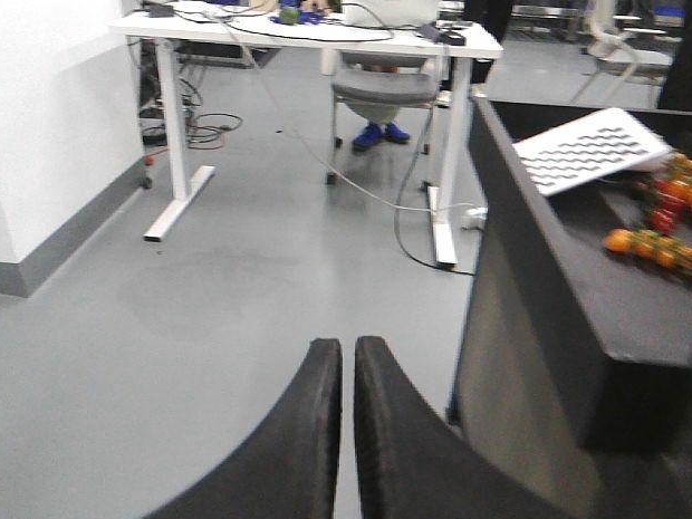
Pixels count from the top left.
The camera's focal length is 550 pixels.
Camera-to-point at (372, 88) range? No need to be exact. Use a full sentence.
The range from the camera to the point at (372, 88) is 237cm.
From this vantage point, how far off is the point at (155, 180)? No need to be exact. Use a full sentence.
The point at (155, 180) appears at a camera distance of 250cm.
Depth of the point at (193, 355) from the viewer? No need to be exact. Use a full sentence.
The range from the camera to the point at (193, 355) is 152cm.
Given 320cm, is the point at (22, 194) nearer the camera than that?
Yes.
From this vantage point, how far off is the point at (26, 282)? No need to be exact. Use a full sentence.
The scene depth at the point at (26, 282) is 170cm.
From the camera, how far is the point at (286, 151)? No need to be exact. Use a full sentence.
In camera coordinates, the point at (286, 151) has a depth of 292cm.
